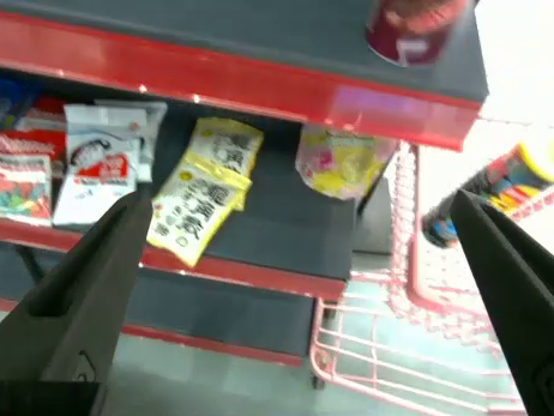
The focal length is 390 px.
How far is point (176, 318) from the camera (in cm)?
99.7
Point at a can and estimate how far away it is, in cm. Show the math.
Location: (410, 25)
Edge pixels: (366, 32), (450, 32)
Span in the image = 450 - 366 = 84 px
Physical span ~ 6.1 cm
Distance from the camera = focal length * physical span / span in the image = 390 * 6.1 / 84 = 28.3 cm
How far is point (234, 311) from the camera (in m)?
1.012
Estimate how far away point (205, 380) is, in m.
1.047
